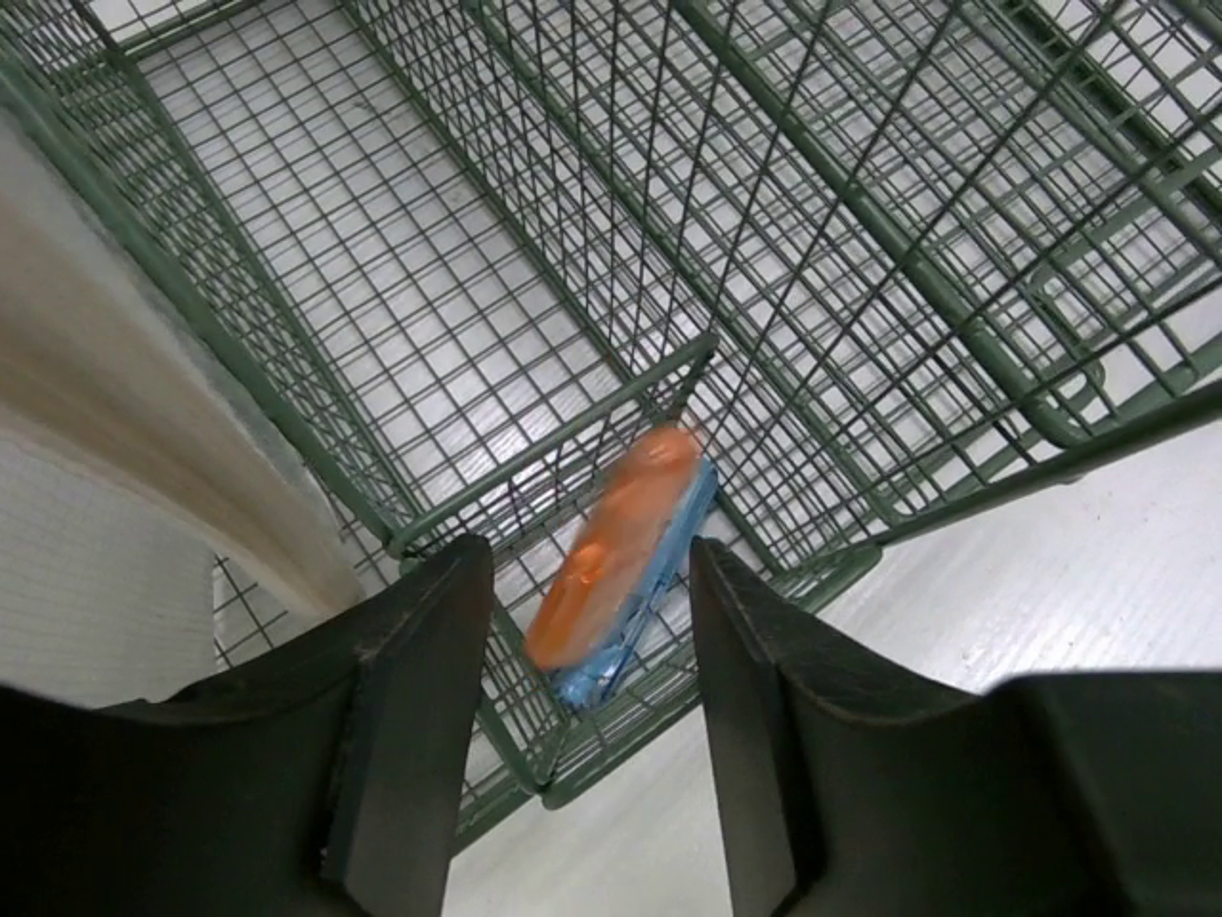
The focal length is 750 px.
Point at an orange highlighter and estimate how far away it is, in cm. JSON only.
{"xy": [604, 564], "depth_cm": 20.9}
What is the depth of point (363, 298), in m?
0.257
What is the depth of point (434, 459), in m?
0.243
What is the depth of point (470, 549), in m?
0.135
